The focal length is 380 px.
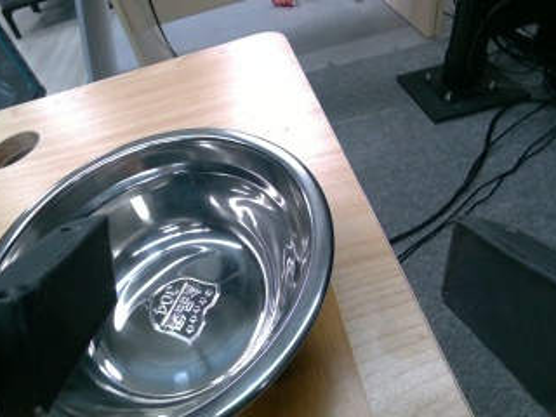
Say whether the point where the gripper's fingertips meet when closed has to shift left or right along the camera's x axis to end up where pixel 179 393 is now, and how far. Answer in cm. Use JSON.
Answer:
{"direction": "left", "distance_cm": 3.6}

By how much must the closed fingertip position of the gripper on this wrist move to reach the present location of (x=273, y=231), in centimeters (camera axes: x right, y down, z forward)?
(-0.2, 0.4, 5.0)

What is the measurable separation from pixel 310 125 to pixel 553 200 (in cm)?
98.7

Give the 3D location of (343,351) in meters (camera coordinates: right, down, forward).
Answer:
(0.024, 0.054, 0.144)

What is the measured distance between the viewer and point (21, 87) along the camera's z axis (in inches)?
64.73

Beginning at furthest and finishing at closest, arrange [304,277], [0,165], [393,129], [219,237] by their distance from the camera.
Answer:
[393,129]
[0,165]
[219,237]
[304,277]

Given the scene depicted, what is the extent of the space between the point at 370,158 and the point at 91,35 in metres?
1.169

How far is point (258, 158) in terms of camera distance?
0.162m

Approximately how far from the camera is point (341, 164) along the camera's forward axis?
219 millimetres

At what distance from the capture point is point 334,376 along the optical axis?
139 millimetres

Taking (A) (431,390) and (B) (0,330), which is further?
(A) (431,390)

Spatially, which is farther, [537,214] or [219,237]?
[537,214]

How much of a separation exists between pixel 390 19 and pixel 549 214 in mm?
1214

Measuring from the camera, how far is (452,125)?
1228 millimetres

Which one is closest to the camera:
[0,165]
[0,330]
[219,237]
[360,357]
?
[0,330]

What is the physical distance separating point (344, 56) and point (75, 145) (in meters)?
1.532

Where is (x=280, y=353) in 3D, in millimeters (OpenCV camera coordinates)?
(1, 39, 101)

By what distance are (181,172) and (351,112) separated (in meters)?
1.260

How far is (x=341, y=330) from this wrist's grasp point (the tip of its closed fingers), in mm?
61

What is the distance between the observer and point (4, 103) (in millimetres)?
1463

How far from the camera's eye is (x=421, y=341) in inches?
5.74

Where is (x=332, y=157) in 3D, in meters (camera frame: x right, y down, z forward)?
(0.031, -0.030, 0.224)

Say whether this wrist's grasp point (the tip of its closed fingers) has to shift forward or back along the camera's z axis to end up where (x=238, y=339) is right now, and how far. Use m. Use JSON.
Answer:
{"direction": "forward", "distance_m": 0.038}

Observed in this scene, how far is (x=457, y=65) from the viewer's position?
125.5 cm

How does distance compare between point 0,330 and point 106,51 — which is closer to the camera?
point 0,330

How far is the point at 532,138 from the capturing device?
3.728 ft

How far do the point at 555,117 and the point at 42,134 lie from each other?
4.437 feet
